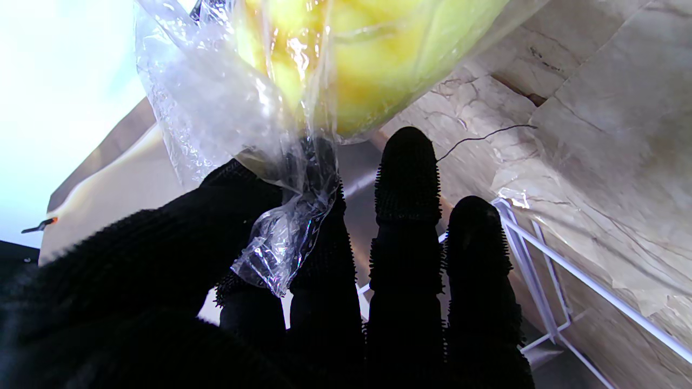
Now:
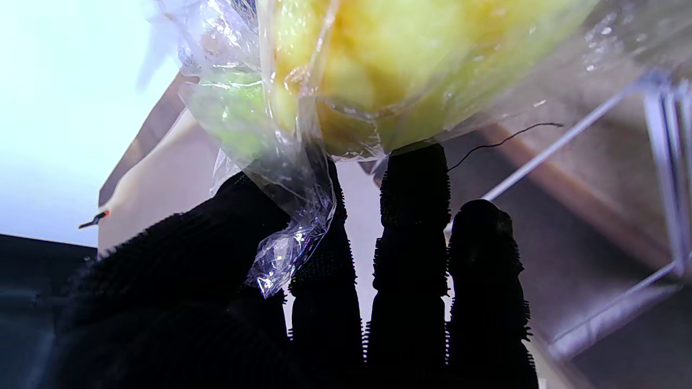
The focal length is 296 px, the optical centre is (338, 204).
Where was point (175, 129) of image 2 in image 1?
[141, 144]
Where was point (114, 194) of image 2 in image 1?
[66, 201]
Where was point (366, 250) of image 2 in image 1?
hidden
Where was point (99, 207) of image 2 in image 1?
[47, 213]
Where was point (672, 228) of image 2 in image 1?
[541, 305]
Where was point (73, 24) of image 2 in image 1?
[48, 29]
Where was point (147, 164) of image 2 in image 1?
[106, 175]
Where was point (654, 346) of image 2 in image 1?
out of view
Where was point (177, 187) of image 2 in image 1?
[134, 203]
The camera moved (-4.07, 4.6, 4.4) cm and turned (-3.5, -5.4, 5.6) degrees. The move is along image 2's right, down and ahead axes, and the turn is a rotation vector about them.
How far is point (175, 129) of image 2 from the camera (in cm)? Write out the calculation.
Same point in image 1: (141, 144)
Lens distortion: small
With the camera's turn undone = (141, 144) rotated by (3.5, 5.4, -5.6) degrees = (171, 146)
Parallax in y = 146 − 129 = 17 px
Pixels from centre = 146 − 204 = -58 px
Depth = (focal length × move down − pixels from centre × move ahead) ÷ parallax = (296 × 4.6 − (-58) × 4.4) ÷ 17 = (1361.6 − (-255.2)) ÷ 17 = 1616.8 ÷ 17 = 95.1 cm
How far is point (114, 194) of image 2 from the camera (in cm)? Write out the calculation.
Same point in image 1: (66, 201)
Lens distortion: small
With the camera's turn undone = (66, 201) rotated by (3.5, 5.4, -5.6) degrees = (114, 207)
Parallax in y = 207 − 194 = 13 px
Pixels from centre = 207 − 204 = 3 px
Depth = (focal length × move down − pixels from centre × move ahead) ÷ parallax = (296 × 4.6 − 3 × 4.4) ÷ 13 = (1361.6 − 13.2) ÷ 13 = 1348.4 ÷ 13 = 103.7 cm
